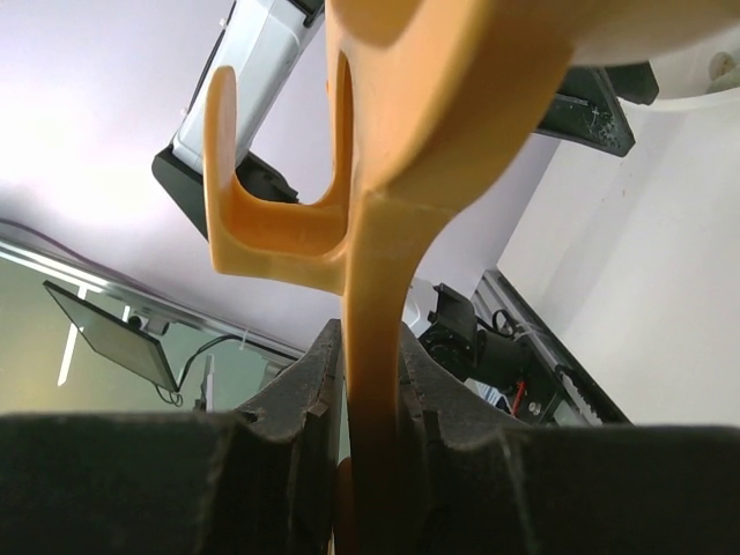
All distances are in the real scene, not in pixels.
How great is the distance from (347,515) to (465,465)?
6.4 centimetres

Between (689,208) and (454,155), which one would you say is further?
(689,208)

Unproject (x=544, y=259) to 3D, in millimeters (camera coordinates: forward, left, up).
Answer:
(626, -236, 25)

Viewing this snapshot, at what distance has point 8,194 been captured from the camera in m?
0.79

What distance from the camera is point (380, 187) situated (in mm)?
69

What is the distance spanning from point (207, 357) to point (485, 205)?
1.881ft

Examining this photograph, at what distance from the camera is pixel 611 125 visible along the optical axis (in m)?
0.26

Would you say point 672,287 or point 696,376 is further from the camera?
point 672,287

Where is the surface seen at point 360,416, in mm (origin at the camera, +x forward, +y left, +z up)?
(89, 3, -28)

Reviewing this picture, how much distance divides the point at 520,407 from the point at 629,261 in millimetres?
198

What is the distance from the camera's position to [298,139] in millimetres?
775

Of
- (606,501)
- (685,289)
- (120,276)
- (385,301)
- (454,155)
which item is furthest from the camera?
(120,276)

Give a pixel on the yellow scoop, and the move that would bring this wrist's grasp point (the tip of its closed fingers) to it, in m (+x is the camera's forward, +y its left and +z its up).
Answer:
(376, 289), offset (-0.068, -0.002, 0.015)

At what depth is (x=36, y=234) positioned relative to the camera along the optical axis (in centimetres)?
81.8

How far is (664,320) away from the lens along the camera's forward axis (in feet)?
1.20

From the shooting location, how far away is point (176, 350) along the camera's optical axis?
0.89 m

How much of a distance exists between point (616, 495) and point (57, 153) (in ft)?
3.12

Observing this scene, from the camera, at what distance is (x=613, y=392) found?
0.39 metres
